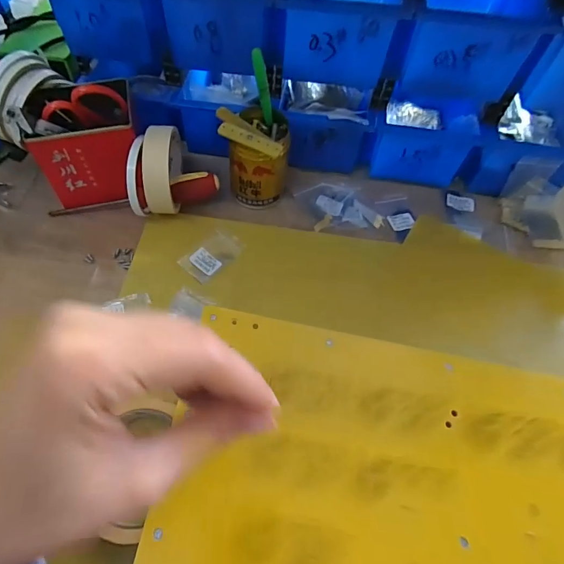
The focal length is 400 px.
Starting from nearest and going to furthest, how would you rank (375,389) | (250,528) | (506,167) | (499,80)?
(250,528)
(375,389)
(499,80)
(506,167)

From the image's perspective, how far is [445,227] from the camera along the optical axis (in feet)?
1.501

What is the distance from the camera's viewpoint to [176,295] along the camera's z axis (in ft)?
1.264

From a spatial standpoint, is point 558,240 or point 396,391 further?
point 558,240

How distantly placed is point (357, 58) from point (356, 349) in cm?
26.4

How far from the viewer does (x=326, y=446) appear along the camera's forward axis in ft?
0.925

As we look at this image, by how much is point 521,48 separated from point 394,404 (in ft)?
1.019

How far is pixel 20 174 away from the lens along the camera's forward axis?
45.3 centimetres

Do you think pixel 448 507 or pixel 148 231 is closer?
pixel 448 507

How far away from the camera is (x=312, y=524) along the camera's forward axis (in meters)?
0.260

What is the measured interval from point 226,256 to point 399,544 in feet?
0.903

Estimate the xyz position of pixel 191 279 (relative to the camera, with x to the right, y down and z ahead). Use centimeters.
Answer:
(-9.4, -0.2, 39.5)

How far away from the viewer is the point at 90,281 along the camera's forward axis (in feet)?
1.281

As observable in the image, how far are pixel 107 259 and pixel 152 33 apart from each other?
0.229 m

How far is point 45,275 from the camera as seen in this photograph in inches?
15.24

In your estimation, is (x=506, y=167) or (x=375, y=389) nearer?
(x=375, y=389)

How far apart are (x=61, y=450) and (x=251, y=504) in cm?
18.7

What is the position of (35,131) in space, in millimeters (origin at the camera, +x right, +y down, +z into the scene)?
(-226, -138, 338)

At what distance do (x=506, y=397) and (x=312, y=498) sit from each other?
164 mm

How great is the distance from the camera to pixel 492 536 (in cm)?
27.3

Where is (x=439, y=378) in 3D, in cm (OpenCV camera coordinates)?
(11.7, 7.3, 31.7)

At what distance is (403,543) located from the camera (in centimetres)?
26.3

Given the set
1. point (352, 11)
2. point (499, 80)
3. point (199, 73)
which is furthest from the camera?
point (199, 73)
